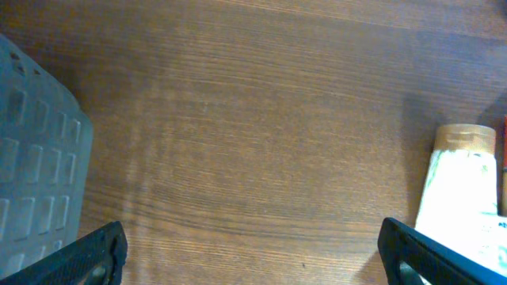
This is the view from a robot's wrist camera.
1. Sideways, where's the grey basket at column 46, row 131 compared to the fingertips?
Left by 16.3 cm.
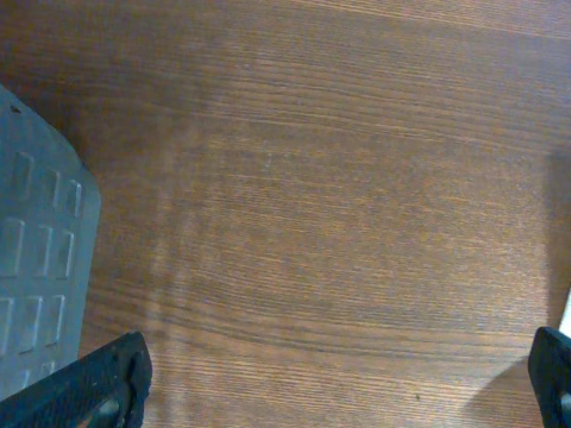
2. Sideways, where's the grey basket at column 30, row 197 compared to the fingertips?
Left by 16.3 cm.
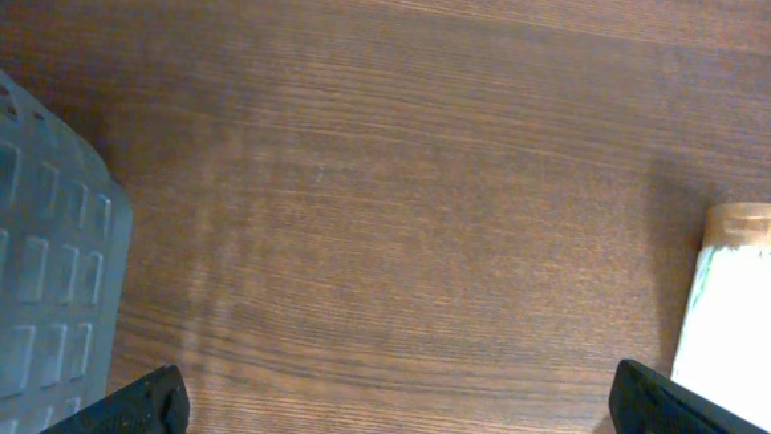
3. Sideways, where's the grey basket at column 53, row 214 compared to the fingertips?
Left by 16.3 cm.
